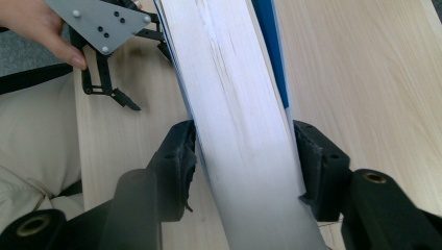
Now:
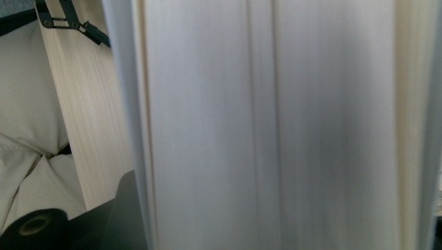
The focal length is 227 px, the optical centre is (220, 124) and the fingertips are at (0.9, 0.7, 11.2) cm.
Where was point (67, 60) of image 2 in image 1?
[92, 116]
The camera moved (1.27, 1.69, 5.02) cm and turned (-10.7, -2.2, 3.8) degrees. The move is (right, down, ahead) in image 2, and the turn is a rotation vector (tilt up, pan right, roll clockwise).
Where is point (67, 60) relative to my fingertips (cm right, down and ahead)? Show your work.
In image 1: (92, 116)
Lens distortion: small
Corrected for the turn = (92, 116) rotated by (10.7, 2.2, -3.8) degrees = (99, 82)
Disparity in x = 99 - 67 = 32 px
Pixels from centre = 99 - 220 = -121 px
Depth = (focal length * move right - pixels from centre * move ahead) / disparity = (227 * 1.27 - (-121) * 5.02) / 32 = (288.29 - (-607.42)) / 32 = 895.71 / 32 = 28.0 cm
Right of the camera ~ -19.1 cm
Down from the camera ~ -7.9 cm
From the fingertips = (right, down, depth) - fingertips = (-19.1, -7.9, 28.0) - (0.9, 0.7, 11.2) = (-20.0, -8.6, 16.8) cm
Between the fingers? no
